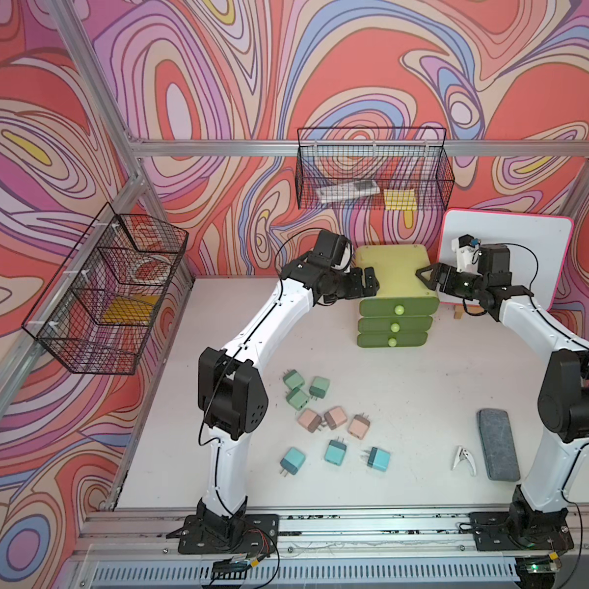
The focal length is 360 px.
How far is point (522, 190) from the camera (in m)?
1.030
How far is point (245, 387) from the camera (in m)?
0.506
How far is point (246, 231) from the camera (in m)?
1.130
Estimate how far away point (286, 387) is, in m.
0.959
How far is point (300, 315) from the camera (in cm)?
63.0
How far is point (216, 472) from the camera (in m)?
0.599
